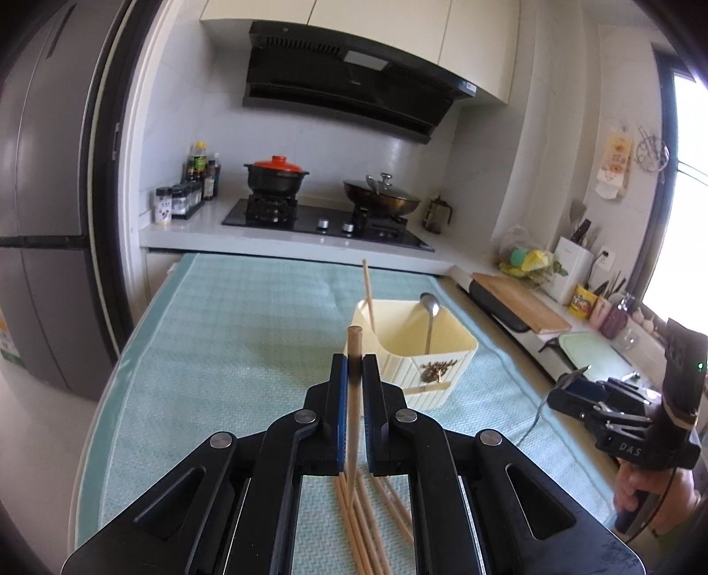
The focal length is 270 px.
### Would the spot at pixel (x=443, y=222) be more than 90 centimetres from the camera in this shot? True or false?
True

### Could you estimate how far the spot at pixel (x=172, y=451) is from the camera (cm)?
From where the picture was taken, the spot at pixel (x=172, y=451) is about 23.1 centimetres away.

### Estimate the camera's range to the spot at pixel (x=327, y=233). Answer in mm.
Along the camera's viewing axis, the spot at pixel (x=327, y=233) is 863 millimetres out.

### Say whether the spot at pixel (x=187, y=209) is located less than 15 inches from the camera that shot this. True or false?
False

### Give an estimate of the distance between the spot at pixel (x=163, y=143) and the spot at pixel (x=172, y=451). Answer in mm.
The real-world distance between the spot at pixel (x=163, y=143) and the spot at pixel (x=172, y=451) is approximately 867 millimetres.

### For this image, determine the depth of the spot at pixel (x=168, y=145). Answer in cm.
Along the camera's viewing axis, the spot at pixel (x=168, y=145) is 66.5 centimetres out.

